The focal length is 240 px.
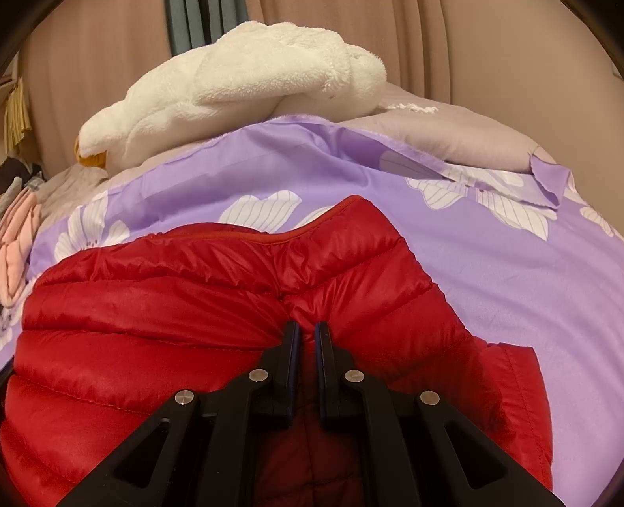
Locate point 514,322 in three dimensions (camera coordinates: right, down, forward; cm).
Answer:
(11.0, 3.5, 9.7)

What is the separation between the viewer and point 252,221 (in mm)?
208

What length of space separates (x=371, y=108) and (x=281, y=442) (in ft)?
1.195

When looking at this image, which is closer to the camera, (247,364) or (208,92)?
(247,364)

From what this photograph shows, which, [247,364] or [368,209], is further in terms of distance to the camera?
[368,209]

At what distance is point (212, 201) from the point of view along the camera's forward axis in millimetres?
242

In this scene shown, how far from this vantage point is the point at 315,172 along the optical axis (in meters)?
0.234

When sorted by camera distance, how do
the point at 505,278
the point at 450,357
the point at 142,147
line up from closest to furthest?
the point at 450,357
the point at 505,278
the point at 142,147

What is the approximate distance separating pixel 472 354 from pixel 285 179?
21.4 cm

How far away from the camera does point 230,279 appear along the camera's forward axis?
0.424 feet

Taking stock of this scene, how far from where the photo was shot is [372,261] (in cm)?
12.7

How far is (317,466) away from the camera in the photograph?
6.0cm

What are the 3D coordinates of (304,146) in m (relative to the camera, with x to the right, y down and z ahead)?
(-0.007, -0.105, 0.228)

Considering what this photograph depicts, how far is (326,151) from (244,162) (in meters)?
0.083

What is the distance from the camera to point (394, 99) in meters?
0.406

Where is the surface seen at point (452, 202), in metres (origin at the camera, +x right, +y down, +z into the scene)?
(0.119, -0.045, 0.183)

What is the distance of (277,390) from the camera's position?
71 mm

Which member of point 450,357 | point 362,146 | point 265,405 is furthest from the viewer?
point 362,146

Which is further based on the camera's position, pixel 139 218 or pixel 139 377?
pixel 139 218

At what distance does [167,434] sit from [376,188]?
22.4 centimetres

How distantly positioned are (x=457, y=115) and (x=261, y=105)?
322mm

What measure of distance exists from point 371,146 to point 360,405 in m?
0.221

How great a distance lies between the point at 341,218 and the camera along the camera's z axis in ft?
0.476
